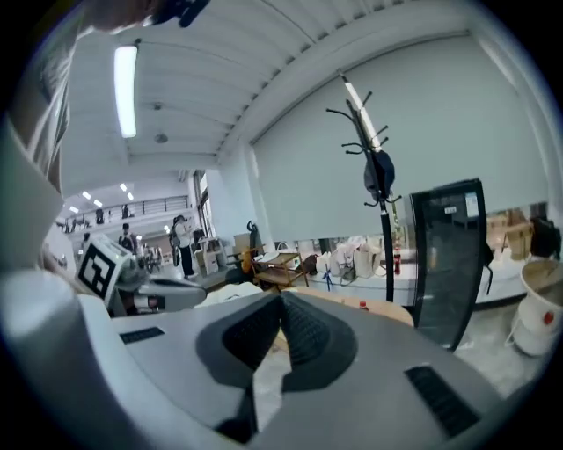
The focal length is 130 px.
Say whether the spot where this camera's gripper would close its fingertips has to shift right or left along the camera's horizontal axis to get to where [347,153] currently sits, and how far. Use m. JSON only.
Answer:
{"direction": "right", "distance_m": 0.385}

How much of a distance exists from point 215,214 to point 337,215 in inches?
133.84

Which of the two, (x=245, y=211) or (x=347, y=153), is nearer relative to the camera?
(x=347, y=153)

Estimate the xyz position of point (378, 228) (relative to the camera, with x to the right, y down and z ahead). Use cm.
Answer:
(88.2, 2.8, 108.4)

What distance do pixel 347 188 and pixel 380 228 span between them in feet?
1.625

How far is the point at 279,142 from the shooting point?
1.745m

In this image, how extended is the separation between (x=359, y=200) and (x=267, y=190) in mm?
1387

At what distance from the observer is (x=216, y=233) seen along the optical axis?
3.715 meters

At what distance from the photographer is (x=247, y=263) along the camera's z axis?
70.35 inches

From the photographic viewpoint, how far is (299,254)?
1.377 metres

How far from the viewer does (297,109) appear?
141.2cm

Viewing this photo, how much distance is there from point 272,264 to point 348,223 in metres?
0.891

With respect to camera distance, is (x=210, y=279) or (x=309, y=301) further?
(x=210, y=279)

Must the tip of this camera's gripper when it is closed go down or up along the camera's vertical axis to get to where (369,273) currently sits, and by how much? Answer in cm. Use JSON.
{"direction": "down", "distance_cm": 37.5}

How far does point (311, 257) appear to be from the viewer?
1.557m

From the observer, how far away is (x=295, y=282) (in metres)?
1.662

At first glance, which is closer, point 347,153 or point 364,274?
point 347,153

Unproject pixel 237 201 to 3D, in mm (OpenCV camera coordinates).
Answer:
(-881, -464, 2442)

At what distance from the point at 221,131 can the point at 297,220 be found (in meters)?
2.176

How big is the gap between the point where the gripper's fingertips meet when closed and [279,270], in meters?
1.689

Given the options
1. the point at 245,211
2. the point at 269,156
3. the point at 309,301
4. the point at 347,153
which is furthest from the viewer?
the point at 245,211

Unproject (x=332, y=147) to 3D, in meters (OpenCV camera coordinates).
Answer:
(0.519, -0.836, 1.241)

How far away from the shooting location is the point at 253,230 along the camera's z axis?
2086 millimetres

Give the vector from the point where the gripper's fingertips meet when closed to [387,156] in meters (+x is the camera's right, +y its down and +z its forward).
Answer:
(0.574, -0.432, 0.463)

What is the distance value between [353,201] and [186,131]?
9.099 feet

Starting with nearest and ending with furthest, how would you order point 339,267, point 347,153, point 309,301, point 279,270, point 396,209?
1. point 309,301
2. point 347,153
3. point 396,209
4. point 339,267
5. point 279,270

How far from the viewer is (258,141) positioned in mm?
2064
